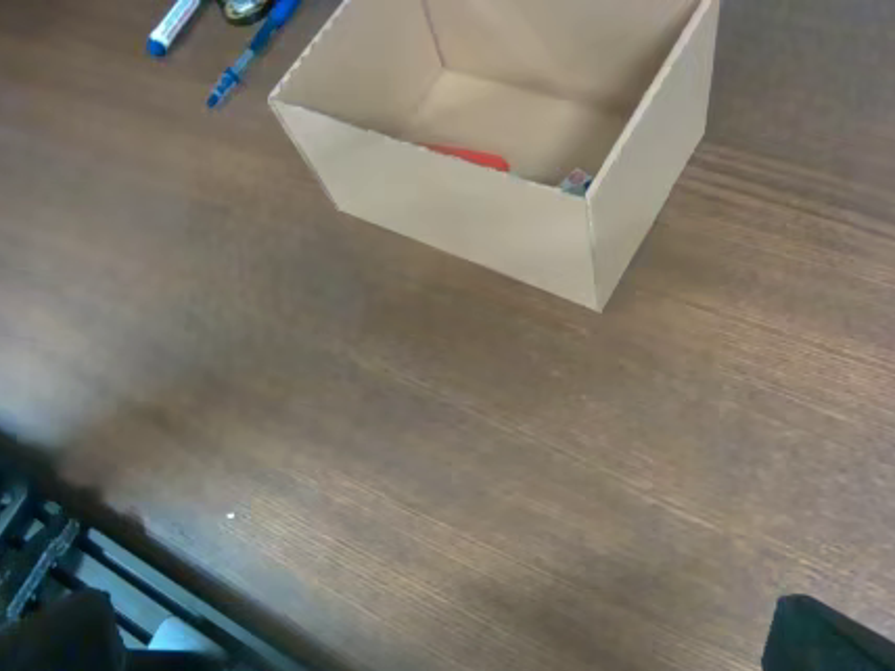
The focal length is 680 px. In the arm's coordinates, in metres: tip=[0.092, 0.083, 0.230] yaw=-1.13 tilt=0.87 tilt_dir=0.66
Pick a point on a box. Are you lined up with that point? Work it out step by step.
Box: pixel (561, 84)
Going straight down, the gripper lands at: (578, 656)
Gap right in the image ≈ 0.014 m, ignoring height (the point only appears left of the landing spot because of the viewpoint)
Gap up in the image ≈ 0.337 m
Image right, in the arm's axes = (cos(yaw), sin(yaw)) = (cos(-1.13), sin(-1.13)) = (0.427, -0.904)
Image up, in the arm's axes = (-sin(yaw), cos(yaw)) = (0.904, 0.427)
Move = gap right × image right + gap up × image up = 0.014 × (0.427, -0.904) + 0.337 × (0.904, 0.427) = (0.311, 0.131) m
Goal = tip + move = (0.092, 0.083) + (0.311, 0.131) = (0.403, 0.214) m
Length of the move = √(0.311² + 0.131²) = 0.337 m
Lined up (within 0.02 m)? 0.337 ≥ 0.02, so no
